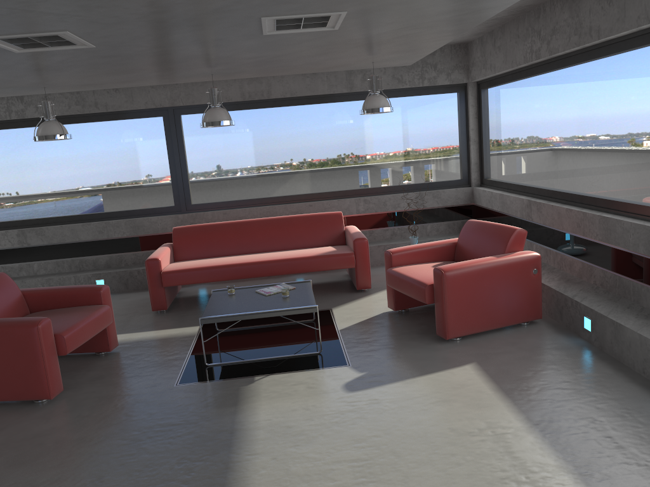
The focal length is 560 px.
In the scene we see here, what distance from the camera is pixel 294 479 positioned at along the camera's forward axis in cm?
311

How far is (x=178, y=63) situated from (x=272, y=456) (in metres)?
3.63

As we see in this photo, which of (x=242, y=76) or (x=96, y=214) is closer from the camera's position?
(x=242, y=76)

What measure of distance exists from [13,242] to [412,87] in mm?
6015

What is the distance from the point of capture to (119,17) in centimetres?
333

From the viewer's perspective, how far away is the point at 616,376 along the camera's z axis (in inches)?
158

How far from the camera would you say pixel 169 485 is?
3155 mm

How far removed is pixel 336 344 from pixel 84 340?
215 centimetres

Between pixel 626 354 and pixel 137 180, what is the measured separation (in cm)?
645

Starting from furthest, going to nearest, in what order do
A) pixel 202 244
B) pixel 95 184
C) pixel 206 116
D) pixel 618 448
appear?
pixel 95 184 → pixel 202 244 → pixel 206 116 → pixel 618 448

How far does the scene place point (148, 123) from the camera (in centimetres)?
788

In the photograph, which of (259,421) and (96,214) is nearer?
(259,421)

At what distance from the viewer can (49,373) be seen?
14.2ft

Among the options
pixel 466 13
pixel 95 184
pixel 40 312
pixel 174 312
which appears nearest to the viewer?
pixel 466 13

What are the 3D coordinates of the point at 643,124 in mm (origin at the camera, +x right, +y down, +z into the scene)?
(2598, -970, 4586)

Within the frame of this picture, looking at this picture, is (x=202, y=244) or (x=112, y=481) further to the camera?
(x=202, y=244)

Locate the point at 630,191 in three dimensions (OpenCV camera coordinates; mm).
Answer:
(2633, -446, 4848)

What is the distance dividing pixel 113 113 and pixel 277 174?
2.38 m

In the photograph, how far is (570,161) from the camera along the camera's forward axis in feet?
19.0

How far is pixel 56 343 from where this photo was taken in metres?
4.44

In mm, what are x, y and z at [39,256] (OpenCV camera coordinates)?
(-4015, 183, 7922)

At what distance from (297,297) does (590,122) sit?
3240 mm

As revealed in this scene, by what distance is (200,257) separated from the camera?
23.7 feet
